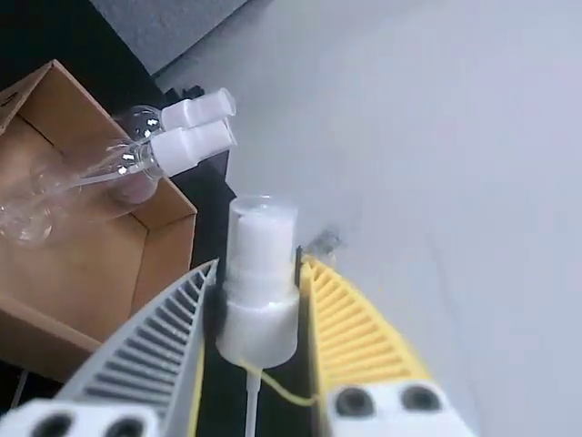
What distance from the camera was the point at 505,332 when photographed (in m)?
0.703

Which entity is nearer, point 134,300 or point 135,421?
point 135,421

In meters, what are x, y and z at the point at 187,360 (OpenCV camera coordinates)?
(-0.020, 0.032, 0.089)

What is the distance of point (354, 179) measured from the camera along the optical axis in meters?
1.020

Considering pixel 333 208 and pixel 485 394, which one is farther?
pixel 333 208

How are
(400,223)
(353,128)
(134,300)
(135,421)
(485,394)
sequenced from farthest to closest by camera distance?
(353,128), (400,223), (485,394), (134,300), (135,421)

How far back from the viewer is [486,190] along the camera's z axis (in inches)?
32.68

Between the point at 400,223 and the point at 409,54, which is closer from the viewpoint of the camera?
the point at 400,223

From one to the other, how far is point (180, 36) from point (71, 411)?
20.87 inches

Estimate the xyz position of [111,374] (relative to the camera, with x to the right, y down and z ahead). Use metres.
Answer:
(-0.033, 0.031, 0.080)

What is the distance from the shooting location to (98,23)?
0.407 metres

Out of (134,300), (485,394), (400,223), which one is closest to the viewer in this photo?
(134,300)

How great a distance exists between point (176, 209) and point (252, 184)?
87.5 cm

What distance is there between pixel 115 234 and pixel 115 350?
0.273 meters

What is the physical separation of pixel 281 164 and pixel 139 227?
0.859 meters

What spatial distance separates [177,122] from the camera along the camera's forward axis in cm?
23.1

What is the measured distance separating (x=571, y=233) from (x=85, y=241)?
30.27 inches

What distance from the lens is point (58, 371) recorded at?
230 millimetres

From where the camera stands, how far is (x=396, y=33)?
47.07 inches

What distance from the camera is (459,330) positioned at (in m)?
0.740

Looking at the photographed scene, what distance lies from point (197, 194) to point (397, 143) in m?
0.658

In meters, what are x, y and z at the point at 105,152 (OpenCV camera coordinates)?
(-0.096, -0.033, 0.225)

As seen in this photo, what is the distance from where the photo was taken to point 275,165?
3.948ft
